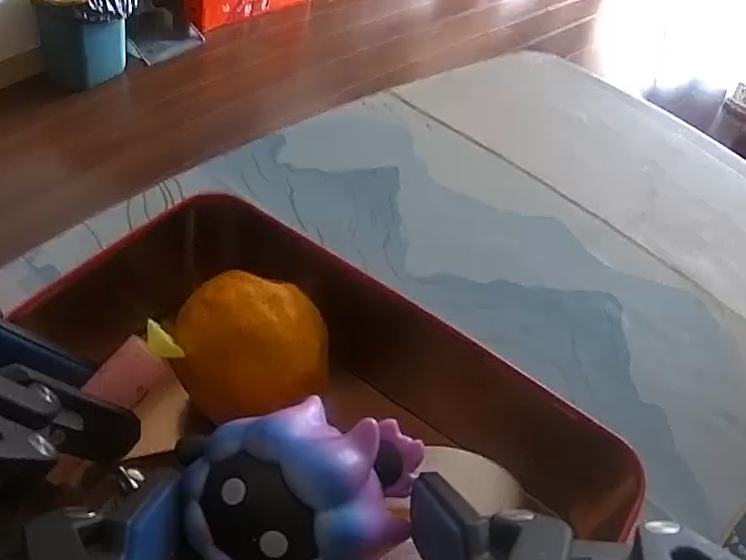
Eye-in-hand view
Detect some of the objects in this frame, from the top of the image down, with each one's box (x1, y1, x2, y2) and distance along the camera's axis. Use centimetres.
brown tray: [12, 194, 645, 540]; 23.1 cm
orange fruit: [171, 270, 328, 424]; 20.5 cm

